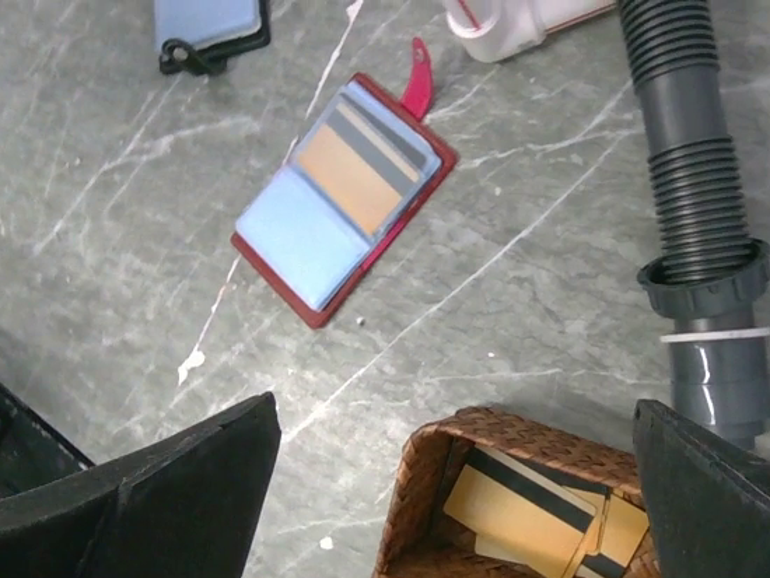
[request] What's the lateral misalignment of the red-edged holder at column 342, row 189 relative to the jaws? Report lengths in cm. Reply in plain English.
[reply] Measured sideways from the fingers, the position of the red-edged holder at column 342, row 189 is 8.9 centimeters to the left.
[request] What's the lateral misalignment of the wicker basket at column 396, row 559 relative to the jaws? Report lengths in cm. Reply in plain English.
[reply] Measured sideways from the fingers, the position of the wicker basket at column 396, row 559 is 4.1 centimeters to the left.
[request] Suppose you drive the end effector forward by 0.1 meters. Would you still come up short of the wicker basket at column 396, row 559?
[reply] No
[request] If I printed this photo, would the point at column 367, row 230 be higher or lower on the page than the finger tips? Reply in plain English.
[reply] In the photo, the point at column 367, row 230 appears higher than the finger tips.
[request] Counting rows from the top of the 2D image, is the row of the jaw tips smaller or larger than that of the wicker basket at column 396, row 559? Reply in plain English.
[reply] The row number is smaller for the jaw tips.
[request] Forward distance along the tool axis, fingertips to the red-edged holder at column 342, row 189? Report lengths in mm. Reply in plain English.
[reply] The approach-axis offset between the TCP and the red-edged holder at column 342, row 189 is 270 millimeters.
